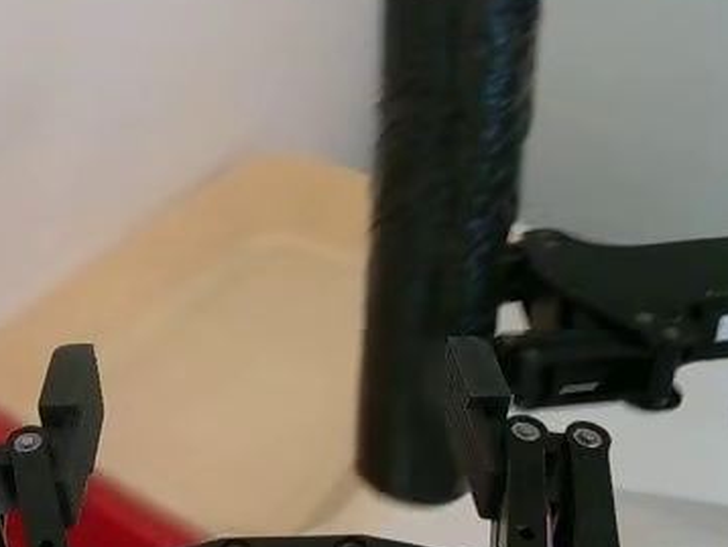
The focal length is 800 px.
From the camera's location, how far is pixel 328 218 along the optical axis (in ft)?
2.42

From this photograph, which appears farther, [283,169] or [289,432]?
[283,169]

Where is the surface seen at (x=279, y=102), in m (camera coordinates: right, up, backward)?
(-0.080, 0.159, -0.747)

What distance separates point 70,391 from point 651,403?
17.2cm

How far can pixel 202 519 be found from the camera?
0.49 metres

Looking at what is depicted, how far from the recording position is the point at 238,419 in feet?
1.86

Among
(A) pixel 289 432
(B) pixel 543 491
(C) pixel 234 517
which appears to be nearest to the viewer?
(B) pixel 543 491

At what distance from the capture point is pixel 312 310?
0.68 meters

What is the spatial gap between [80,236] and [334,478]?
0.24 metres

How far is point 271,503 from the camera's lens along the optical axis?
1.683 feet

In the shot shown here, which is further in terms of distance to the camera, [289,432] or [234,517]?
[289,432]

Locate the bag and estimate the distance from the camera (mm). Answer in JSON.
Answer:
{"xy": [444, 277], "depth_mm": 260}

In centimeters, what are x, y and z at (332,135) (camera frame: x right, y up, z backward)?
(-3.6, 14.9, -87.8)

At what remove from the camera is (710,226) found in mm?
969

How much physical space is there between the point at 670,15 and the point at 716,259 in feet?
2.25

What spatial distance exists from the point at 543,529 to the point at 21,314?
0.44m

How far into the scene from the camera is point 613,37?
916 mm

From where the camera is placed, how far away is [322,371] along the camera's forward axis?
0.62 metres
